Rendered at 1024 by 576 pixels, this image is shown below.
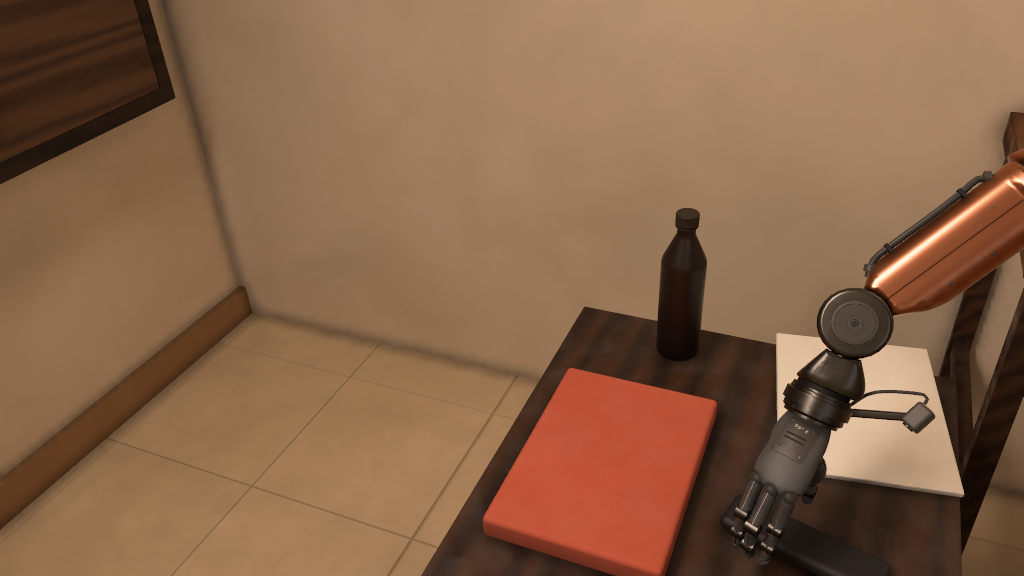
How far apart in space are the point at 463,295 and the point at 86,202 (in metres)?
0.87

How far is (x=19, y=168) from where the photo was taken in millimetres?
1537

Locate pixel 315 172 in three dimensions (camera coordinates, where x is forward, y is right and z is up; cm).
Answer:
(198.3, -47.5, 27.9)

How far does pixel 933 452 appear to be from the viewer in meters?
0.97

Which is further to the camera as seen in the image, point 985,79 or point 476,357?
point 476,357

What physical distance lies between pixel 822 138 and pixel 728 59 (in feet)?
0.72

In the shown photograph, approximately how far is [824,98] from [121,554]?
1609 millimetres

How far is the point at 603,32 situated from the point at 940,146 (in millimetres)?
616

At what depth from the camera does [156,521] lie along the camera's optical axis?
1729 mm

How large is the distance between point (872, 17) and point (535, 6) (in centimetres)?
58.7

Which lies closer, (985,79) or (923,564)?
(923,564)

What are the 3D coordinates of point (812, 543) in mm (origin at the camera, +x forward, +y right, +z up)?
(856, 314, -267)

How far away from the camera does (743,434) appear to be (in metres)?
1.02

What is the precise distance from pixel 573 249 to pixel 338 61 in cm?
65.6

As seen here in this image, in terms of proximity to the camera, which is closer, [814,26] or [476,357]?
[814,26]

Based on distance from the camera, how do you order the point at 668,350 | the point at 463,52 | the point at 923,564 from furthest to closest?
1. the point at 463,52
2. the point at 668,350
3. the point at 923,564

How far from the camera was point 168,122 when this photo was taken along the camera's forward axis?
1.98m

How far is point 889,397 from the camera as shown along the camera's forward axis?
1051 millimetres

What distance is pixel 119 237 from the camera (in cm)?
190.4

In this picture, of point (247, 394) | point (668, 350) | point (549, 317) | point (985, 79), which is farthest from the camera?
point (247, 394)

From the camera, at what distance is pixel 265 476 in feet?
5.98

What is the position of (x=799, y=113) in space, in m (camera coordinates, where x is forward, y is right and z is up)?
(1.451, 0.509, 0.309)

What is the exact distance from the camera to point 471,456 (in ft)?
6.05
